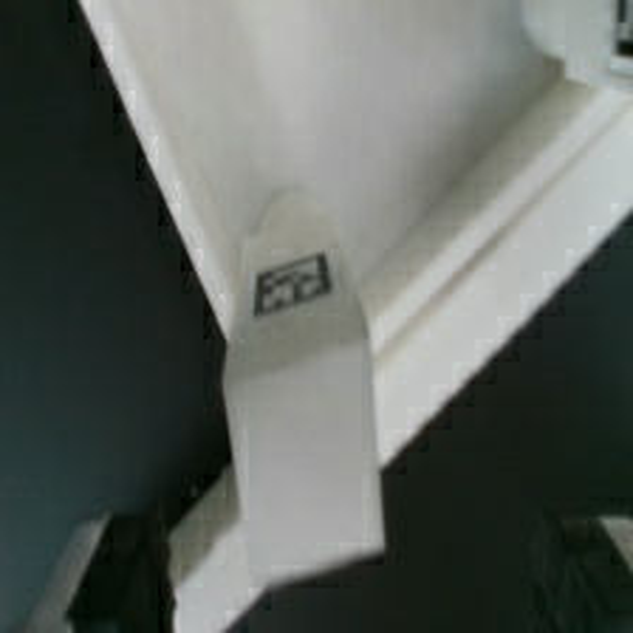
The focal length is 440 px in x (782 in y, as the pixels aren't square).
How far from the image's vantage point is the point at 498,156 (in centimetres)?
16.7

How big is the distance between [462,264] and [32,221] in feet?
0.523

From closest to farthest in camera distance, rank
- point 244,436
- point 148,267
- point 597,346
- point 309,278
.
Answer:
point 244,436, point 309,278, point 148,267, point 597,346

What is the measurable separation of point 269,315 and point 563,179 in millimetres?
109

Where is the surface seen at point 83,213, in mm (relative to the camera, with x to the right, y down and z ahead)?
(-90, -21, 170)

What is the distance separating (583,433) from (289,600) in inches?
5.73

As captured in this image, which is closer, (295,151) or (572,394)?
(295,151)

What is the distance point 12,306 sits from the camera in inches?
6.94

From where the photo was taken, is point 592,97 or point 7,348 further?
point 7,348

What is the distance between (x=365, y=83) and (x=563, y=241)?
0.076 metres

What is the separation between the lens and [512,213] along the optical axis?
0.154 meters

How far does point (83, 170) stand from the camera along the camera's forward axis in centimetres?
16.7

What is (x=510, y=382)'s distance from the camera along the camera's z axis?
199 mm

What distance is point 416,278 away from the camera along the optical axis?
15.7 cm

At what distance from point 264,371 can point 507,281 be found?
104 mm

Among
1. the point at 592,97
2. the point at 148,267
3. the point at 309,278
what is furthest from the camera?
the point at 148,267

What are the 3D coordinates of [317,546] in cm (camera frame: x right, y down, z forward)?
(-0.1, 2.9, 9.8)

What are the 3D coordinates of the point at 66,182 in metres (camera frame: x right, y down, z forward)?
(-0.095, -0.027, 0.167)

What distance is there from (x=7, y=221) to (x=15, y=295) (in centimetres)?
1.7

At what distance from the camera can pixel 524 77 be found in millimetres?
169

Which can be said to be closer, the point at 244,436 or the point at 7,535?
the point at 244,436

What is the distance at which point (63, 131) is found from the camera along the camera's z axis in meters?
0.163

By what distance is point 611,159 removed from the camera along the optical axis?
5.99 inches
